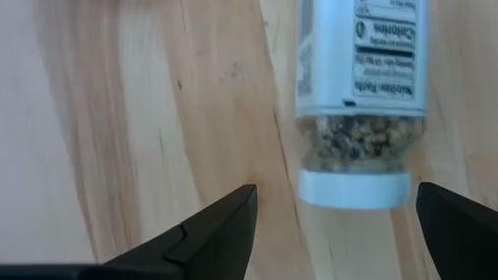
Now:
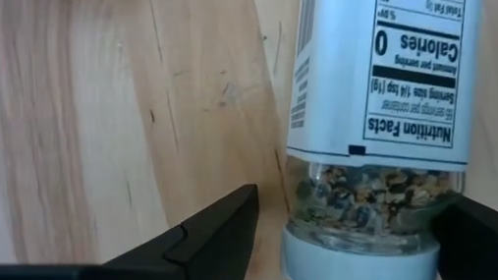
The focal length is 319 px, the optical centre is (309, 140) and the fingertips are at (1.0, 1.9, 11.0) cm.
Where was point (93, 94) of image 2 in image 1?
[135, 66]
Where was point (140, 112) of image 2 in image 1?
[171, 81]
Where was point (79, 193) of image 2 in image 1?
[123, 142]
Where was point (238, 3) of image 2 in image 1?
out of view
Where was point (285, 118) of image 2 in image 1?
[284, 84]
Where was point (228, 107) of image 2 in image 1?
[237, 77]
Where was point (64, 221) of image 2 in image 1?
[113, 165]
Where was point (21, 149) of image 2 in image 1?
[80, 108]
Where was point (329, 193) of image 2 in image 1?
[331, 136]
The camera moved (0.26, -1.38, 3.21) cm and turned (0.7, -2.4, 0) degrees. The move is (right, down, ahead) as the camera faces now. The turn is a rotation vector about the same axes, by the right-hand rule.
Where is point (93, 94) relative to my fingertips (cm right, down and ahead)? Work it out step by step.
In image 1: (135, 66)
Lens distortion: small
Corrected for the turn = (135, 66) rotated by (-0.7, 2.4, 0) degrees = (152, 72)
Shift in x = 152 - 93 = 59 px
Pixels from centre = 152 - 309 = -157 px
Depth = (focal length * move right - pixels from centre * move ahead) / shift = (319 * 0.26 - (-157) * 3.21) / 59 = (82.94 - (-503.97)) / 59 = 586.91 / 59 = 9.9 cm
Right of the camera = (x - centre x) * depth / focal length = (93 - 309) * 9.9 / 319 = -6.7 cm
Down from the camera = (y - centre y) * depth / focal length = (94 - 140) * 9.9 / 319 = -1.4 cm
Offset = (right, down, depth) - fingertips = (-6.7, -1.4, 9.9) - (1.0, 1.9, 11.0) = (-7.7, -3.3, -1.1) cm
If I closed now, would that point be between the fingertips? no
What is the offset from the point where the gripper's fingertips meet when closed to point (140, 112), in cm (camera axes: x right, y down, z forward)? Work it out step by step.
In image 1: (171, 81)
Lens distortion: small
Corrected for the turn = (171, 81) rotated by (-0.7, 2.4, 0) degrees = (187, 86)
Shift in x = 187 - 140 = 47 px
Pixels from centre = 187 - 309 = -122 px
Depth = (focal length * move right - pixels from centre * move ahead) / shift = (319 * 0.26 - (-122) * 3.21) / 47 = (82.94 - (-391.62)) / 47 = 474.56 / 47 = 10.1 cm
Right of the camera = (x - centre x) * depth / focal length = (140 - 309) * 10.1 / 319 = -5.4 cm
Down from the camera = (y - centre y) * depth / focal length = (112 - 140) * 10.1 / 319 = -0.9 cm
Offset = (right, down, depth) - fingertips = (-5.4, -0.9, 10.1) - (1.0, 1.9, 11.0) = (-6.4, -2.8, -0.9) cm
If I closed now, would that point be between the fingertips? no
